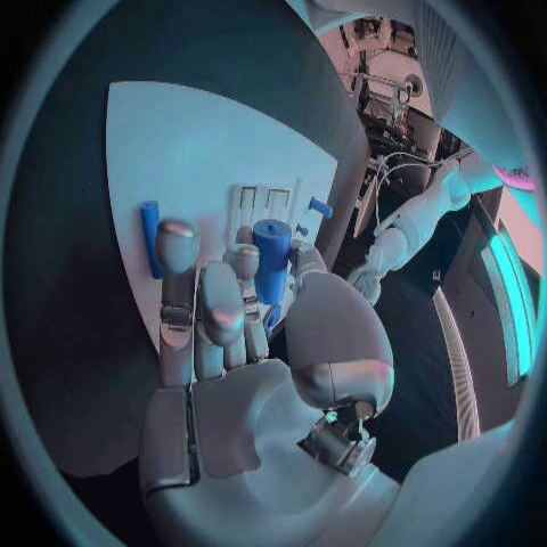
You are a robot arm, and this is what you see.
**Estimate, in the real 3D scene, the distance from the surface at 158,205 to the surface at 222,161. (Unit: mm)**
About 66 mm

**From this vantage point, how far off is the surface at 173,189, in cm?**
About 10.4 cm

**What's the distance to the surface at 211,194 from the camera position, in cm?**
About 13.3 cm

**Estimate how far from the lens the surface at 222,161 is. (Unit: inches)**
About 5.0 in

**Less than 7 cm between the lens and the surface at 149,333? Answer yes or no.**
No

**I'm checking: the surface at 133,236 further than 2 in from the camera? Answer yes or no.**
Yes

